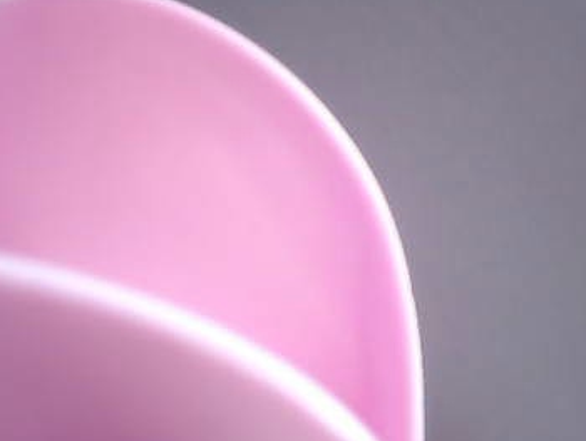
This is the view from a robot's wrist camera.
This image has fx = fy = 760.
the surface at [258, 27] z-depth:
49.2 centimetres
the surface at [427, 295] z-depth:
52.9 centimetres
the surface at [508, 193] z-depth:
47.2 centimetres
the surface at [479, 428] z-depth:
56.1 centimetres
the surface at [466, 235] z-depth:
49.7 centimetres
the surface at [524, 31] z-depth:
42.7 centimetres
